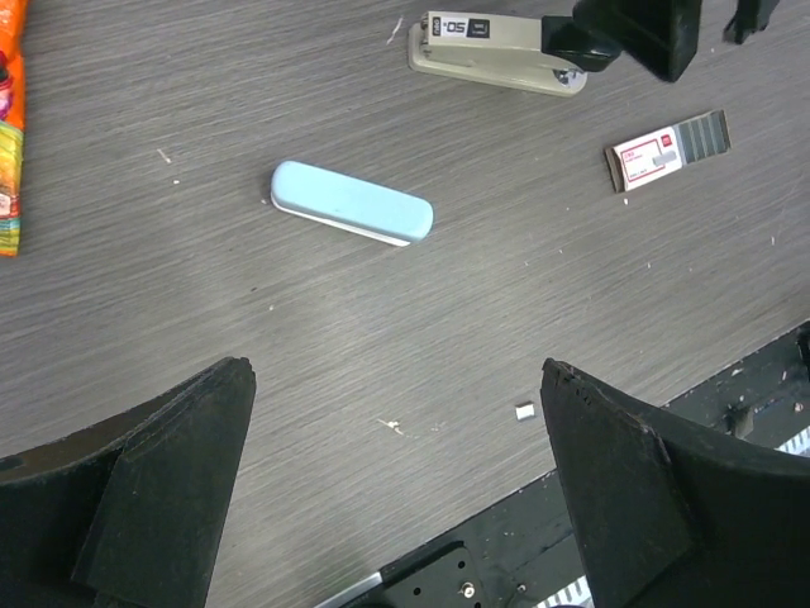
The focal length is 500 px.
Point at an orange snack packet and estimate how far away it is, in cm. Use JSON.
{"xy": [9, 228], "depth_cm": 28.2}
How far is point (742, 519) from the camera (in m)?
0.062
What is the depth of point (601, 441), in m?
0.104
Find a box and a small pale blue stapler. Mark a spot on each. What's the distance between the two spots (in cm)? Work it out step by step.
Box: pixel (639, 161), depth ≈ 42.3 cm
Small pale blue stapler: pixel (384, 214), depth ≈ 31.7 cm
Difference in the image plane ≈ 22.4 cm
Depth difference = 42.3 - 31.7 = 10.6 cm
Distance = √(difference in the image plane² + depth difference²) = √(22.4² + 10.6²) = 24.8 cm
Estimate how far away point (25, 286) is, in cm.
29.9
